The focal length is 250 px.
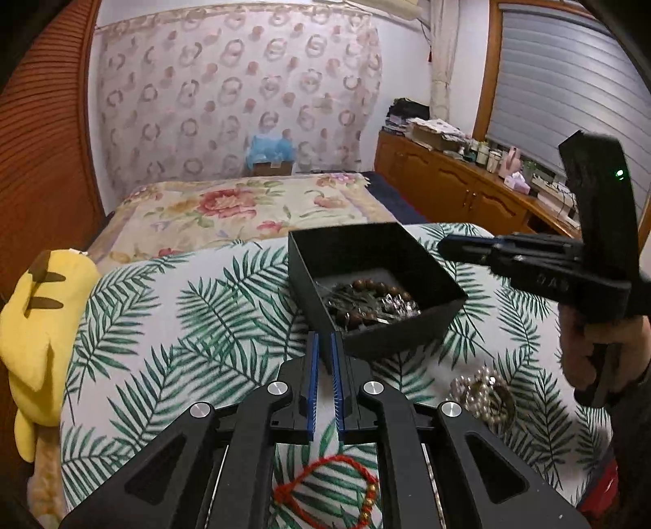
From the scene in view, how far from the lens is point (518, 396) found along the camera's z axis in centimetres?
17.4

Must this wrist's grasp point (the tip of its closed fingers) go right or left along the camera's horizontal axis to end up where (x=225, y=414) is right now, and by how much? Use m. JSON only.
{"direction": "left", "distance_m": 0.033}

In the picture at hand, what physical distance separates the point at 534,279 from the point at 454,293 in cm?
10.6

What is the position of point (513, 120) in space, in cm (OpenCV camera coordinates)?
(137.7, -114.5, 116.3)

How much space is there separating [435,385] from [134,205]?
1.255 metres

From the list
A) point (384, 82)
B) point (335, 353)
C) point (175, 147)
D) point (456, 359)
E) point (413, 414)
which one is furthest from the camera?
point (384, 82)

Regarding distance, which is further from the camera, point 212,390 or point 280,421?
point 212,390

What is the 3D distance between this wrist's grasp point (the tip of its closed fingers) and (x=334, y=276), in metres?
0.151

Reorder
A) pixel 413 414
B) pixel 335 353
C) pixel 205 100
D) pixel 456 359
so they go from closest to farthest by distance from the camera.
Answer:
pixel 413 414 → pixel 335 353 → pixel 456 359 → pixel 205 100

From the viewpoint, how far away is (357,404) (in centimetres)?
7.6

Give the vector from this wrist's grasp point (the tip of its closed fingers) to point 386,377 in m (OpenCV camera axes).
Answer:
(0.051, 0.049, 0.061)

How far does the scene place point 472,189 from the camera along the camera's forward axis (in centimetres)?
126.8

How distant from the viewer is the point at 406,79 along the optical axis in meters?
1.650

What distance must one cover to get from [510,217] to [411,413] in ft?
4.738

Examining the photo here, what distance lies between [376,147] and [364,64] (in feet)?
2.708

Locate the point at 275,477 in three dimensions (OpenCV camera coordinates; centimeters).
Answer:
(-3.2, 13.2, 12.3)

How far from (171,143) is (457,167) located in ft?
6.727

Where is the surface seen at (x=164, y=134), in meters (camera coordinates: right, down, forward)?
(-1.214, -1.073, 1.373)

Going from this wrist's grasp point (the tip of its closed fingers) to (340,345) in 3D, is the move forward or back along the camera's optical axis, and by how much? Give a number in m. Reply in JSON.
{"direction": "back", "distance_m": 0.020}

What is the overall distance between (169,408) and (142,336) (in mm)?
81

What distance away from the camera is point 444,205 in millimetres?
1509

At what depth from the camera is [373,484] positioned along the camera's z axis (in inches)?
4.81

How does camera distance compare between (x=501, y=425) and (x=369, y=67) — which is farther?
(x=369, y=67)

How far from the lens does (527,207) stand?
94.8cm

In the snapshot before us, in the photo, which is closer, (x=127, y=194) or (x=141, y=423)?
(x=141, y=423)

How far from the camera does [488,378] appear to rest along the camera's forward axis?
169 mm

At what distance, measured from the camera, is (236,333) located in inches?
8.22
